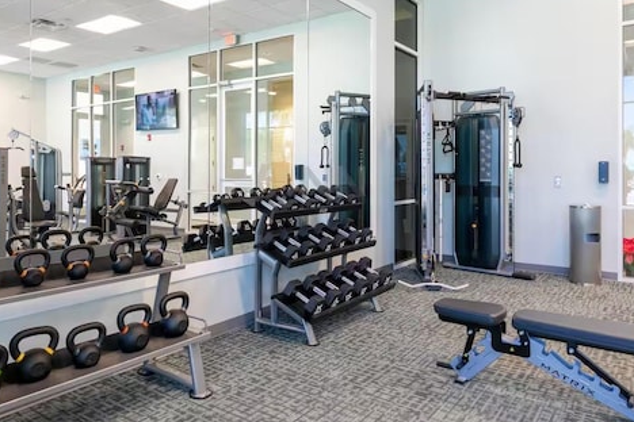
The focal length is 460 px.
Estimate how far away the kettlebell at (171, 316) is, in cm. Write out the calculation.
Endpoints: (173, 291), (173, 338)
Real size ≈ 26.8 cm
Size in the image = 338 − 291 = 47 px
Distance from the camera = focal length × real size / size in the image = 460 × 26.8 / 47 = 262.3 cm
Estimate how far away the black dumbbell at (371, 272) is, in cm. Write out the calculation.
Endpoints: (357, 264), (393, 281)
Real size ≈ 36.0 cm
Size in the image = √((393 − 357)² + (281 − 264)²) = 40 px
Distance from the camera = focal length × real size / size in the image = 460 × 36.0 / 40 = 414.0 cm
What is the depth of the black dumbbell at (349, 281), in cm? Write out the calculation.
Endpoints: (330, 280), (372, 283)
Real size ≈ 35.9 cm
Size in the image = √((372 − 330)² + (283 − 280)²) = 42 px
Distance from the camera = focal length × real size / size in the image = 460 × 35.9 / 42 = 393.2 cm
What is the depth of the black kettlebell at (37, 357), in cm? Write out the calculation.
Endpoints: (34, 326), (34, 382)
Real size ≈ 25.0 cm
Size in the image = 382 − 326 = 56 px
Distance from the camera = focal length × real size / size in the image = 460 × 25.0 / 56 = 205.4 cm
